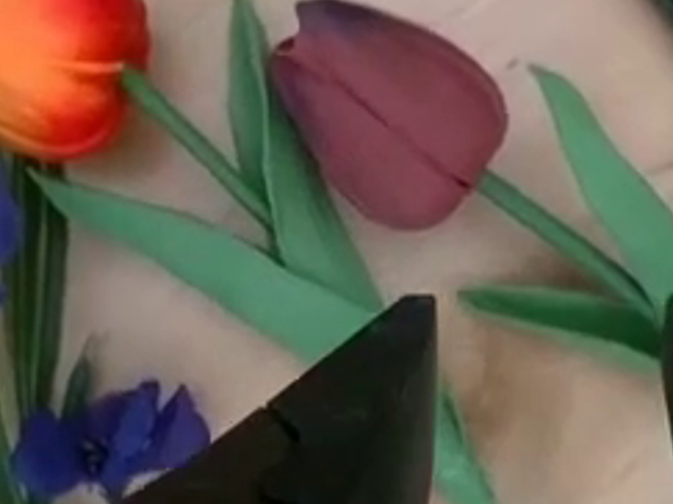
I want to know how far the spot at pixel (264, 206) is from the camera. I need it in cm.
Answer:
17.7 centimeters.
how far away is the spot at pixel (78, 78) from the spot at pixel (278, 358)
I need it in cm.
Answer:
6.4 centimeters.
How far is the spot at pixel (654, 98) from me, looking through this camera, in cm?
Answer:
18.2 centimeters.
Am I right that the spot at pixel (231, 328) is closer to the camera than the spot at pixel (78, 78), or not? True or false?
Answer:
False.
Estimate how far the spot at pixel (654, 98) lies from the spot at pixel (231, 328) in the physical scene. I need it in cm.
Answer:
9.9 centimeters.
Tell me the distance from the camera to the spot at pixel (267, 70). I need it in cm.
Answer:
17.0 centimeters.
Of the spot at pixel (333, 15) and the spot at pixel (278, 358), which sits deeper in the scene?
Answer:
The spot at pixel (278, 358).
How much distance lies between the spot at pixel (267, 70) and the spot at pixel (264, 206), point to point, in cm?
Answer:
2.6 centimeters.
